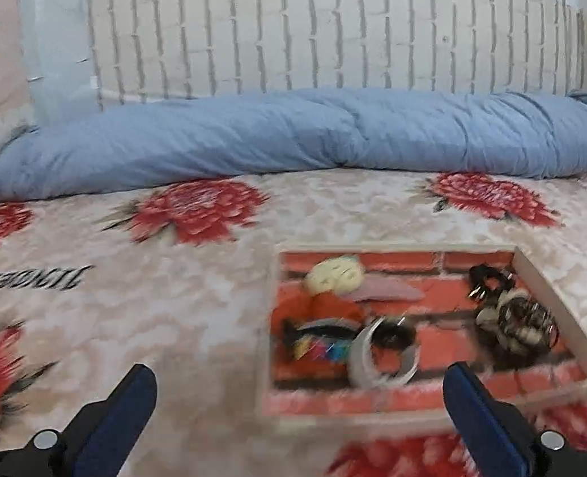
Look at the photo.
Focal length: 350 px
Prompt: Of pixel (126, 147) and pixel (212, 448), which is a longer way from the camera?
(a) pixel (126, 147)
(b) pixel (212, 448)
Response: (a)

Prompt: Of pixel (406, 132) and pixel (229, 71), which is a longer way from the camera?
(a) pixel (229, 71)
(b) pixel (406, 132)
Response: (a)

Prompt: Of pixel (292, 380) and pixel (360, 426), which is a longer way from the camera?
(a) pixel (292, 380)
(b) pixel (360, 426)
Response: (a)

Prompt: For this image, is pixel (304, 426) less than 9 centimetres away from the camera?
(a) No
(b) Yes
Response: (a)

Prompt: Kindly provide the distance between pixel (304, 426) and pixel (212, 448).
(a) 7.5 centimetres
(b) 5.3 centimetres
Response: (a)

